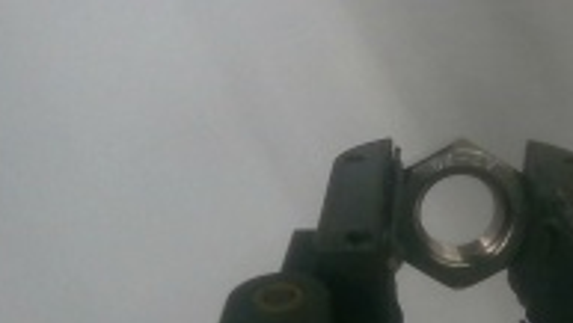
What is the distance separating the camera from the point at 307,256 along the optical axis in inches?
3.33

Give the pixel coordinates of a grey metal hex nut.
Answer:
(458, 214)

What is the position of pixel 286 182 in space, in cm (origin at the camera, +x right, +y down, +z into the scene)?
(0.1, 0.6, 20.4)

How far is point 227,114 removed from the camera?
206 millimetres

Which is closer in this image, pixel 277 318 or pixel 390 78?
pixel 277 318

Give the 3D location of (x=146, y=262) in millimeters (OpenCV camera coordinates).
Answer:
(-42, 31, 208)

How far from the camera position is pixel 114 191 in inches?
8.26

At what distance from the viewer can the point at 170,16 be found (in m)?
0.21

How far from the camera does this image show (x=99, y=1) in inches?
8.28

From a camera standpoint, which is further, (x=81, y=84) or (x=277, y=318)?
(x=81, y=84)

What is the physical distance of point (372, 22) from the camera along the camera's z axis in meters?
0.20

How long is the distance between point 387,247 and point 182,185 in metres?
0.14

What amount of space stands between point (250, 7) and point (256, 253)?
77 millimetres

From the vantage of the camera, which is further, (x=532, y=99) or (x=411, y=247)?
(x=532, y=99)

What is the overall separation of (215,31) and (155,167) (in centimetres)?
4.6

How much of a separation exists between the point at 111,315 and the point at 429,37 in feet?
0.43

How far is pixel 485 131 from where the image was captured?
0.20 meters

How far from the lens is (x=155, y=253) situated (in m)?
0.21
